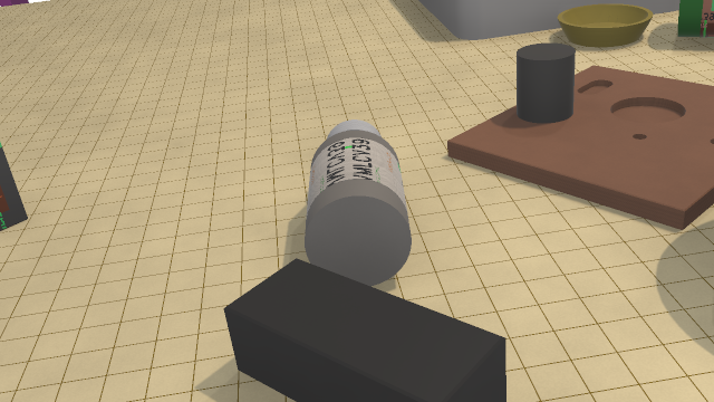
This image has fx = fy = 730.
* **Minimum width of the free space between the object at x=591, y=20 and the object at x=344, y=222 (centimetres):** 24.3
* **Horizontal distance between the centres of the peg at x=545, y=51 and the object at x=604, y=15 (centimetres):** 18.5
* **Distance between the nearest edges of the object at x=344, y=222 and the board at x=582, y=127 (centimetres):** 4.3
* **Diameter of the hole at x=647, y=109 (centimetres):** 4.0
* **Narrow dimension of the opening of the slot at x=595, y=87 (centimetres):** 1.4
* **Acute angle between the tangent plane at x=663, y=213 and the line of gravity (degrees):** 0
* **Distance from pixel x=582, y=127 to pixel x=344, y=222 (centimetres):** 17.6
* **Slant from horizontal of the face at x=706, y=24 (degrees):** 58
